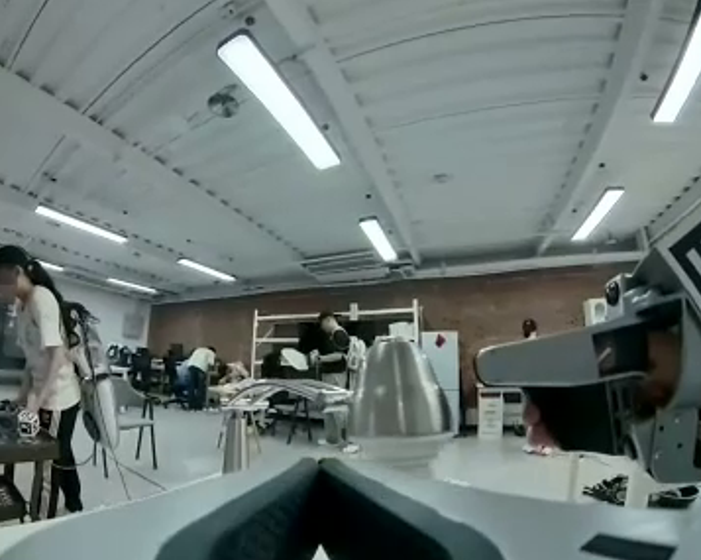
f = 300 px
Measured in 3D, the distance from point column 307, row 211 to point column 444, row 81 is 2.23 metres.
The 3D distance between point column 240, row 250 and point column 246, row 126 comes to 2.85 metres.
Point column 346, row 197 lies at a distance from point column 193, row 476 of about 3.22 metres.
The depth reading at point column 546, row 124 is 2.12 metres.
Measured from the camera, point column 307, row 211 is 3.65 metres away.
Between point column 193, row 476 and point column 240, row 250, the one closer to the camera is point column 193, row 476.
